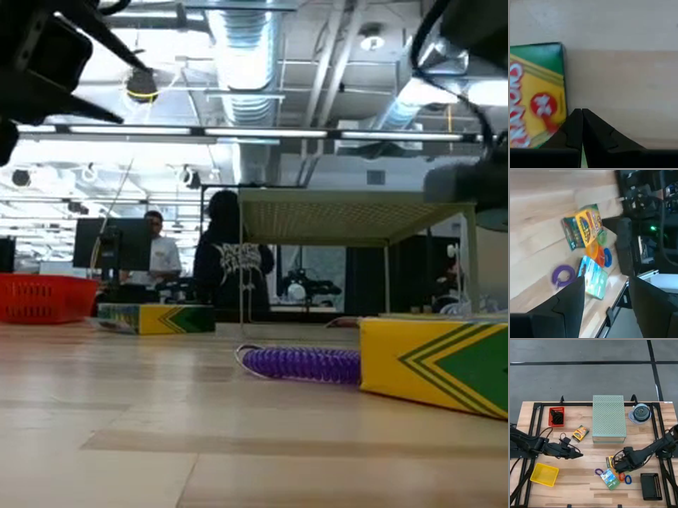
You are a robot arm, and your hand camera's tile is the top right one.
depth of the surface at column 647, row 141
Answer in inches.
Its depth is about 5.3 in.
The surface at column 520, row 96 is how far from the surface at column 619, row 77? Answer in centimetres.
The distance is about 7.1 cm.
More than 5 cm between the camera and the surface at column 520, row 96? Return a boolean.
True
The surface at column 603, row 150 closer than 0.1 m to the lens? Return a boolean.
True
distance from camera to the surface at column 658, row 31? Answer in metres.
0.125 m.
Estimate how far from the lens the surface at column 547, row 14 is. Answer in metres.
Looks like 0.113 m.
